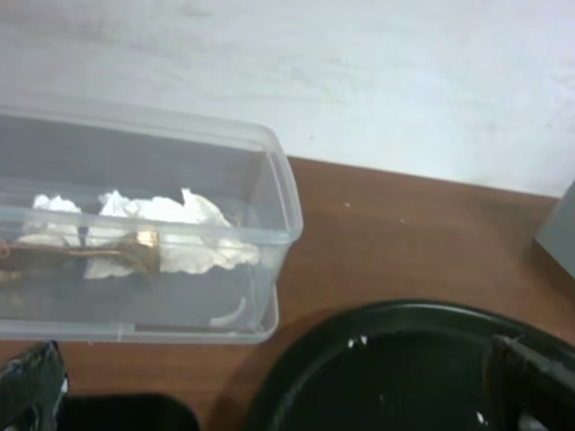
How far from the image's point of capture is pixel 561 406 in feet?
0.236

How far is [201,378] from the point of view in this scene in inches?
11.38

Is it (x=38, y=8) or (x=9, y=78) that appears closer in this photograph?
(x=38, y=8)

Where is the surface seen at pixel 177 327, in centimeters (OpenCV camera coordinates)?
(-8.1, 8.2, 31.6)

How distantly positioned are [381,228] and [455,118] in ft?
0.802

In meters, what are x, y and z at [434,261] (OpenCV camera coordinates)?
(0.162, 0.050, 0.477)

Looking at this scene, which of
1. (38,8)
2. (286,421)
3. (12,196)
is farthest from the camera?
(38,8)

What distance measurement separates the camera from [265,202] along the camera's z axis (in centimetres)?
37.3

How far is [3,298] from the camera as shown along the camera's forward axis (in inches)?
11.73

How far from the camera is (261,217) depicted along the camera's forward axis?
1.244ft

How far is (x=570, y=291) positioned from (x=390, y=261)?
0.216 m

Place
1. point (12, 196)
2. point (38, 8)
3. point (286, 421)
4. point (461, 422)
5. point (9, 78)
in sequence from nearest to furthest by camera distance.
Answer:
point (286, 421) < point (461, 422) < point (12, 196) < point (38, 8) < point (9, 78)

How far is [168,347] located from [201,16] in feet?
1.344

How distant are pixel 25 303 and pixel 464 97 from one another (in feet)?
1.950

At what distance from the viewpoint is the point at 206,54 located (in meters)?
0.554

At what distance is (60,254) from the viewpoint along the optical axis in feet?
0.878

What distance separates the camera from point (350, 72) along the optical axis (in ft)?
1.922

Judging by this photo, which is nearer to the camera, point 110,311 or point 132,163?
point 110,311

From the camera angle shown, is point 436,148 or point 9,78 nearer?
point 9,78

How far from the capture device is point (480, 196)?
0.659 meters

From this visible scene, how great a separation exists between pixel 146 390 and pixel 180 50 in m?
0.427

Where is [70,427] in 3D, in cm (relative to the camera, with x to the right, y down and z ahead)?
(-12.1, 11.9, 23.6)

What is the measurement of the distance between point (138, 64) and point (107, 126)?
0.189 m
